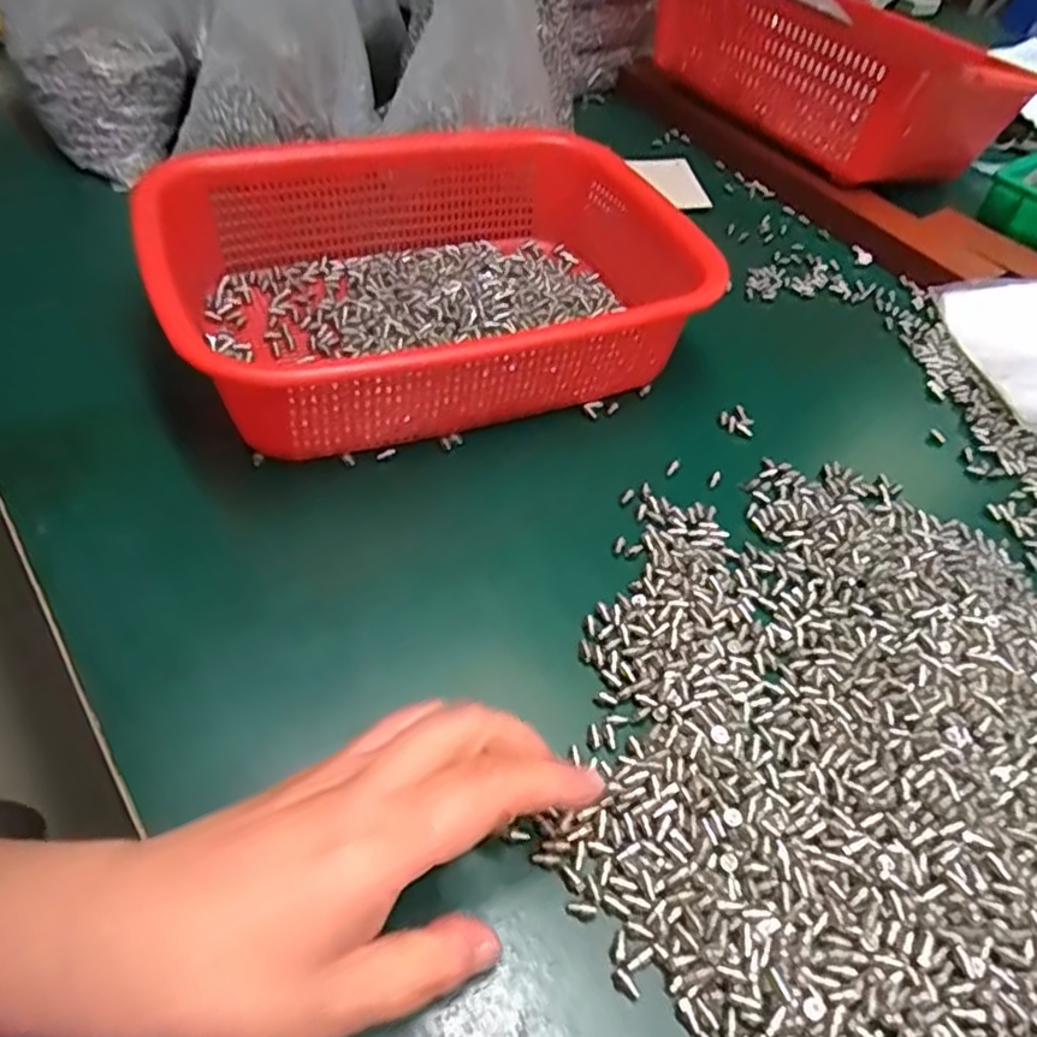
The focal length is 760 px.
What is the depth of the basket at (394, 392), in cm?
43.0
